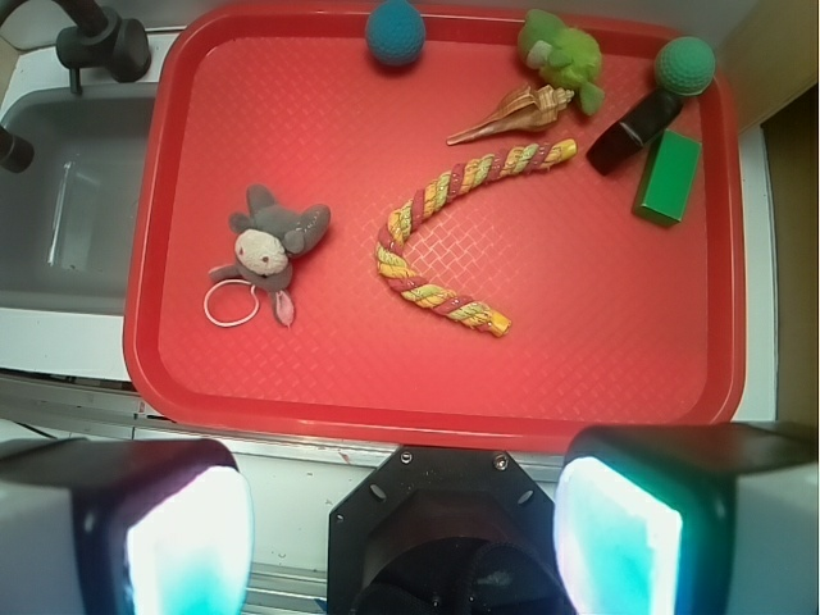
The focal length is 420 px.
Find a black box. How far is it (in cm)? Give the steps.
Location: (633, 130)
Edge pixels: (593, 167), (675, 95)
Apparent size = sqrt((675 - 593)**2 + (167 - 95)**2) = 109 px
True size ~ 6.5 cm
Distance = focal length * true size / apparent size = 420 * 6.5 / 109 = 25.0 cm
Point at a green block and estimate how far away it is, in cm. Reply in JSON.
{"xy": [666, 178], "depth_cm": 27.3}
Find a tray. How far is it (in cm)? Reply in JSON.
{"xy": [423, 415], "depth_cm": 27.1}
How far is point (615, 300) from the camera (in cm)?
27.9
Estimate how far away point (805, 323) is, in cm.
26.0
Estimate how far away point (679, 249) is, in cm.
28.1
